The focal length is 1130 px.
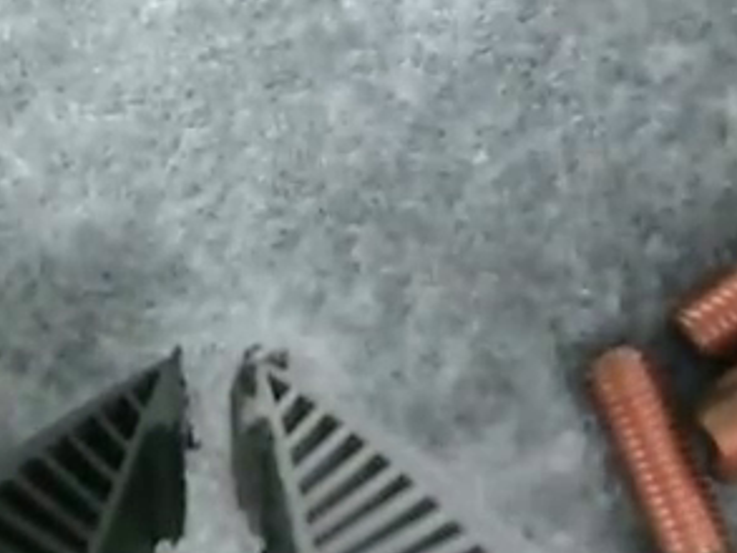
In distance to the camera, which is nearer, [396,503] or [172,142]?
[396,503]

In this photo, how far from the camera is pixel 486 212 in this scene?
0.159 meters

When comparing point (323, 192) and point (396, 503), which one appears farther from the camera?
point (323, 192)

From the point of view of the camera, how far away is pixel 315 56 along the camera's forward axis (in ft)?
0.531

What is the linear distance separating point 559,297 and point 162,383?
0.060 metres

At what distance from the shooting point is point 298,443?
112mm

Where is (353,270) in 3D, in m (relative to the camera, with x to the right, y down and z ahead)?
(-0.002, -0.001, 0.157)

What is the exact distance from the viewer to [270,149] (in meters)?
0.160

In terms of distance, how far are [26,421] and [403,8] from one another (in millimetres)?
79

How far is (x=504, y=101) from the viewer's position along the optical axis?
162 mm

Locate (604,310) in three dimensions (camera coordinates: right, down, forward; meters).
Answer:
(0.031, 0.004, 0.158)

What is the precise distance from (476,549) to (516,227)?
6.9 centimetres

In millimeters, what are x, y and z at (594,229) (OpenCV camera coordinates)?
(30, -6, 160)

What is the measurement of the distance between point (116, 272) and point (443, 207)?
0.046 m

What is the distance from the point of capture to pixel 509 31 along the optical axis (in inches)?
6.43

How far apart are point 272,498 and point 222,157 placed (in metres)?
0.064

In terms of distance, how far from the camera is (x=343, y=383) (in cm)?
15.5

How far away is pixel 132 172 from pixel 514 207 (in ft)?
0.176

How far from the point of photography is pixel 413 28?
0.163 meters

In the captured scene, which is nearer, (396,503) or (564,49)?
(396,503)

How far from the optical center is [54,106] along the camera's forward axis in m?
0.159
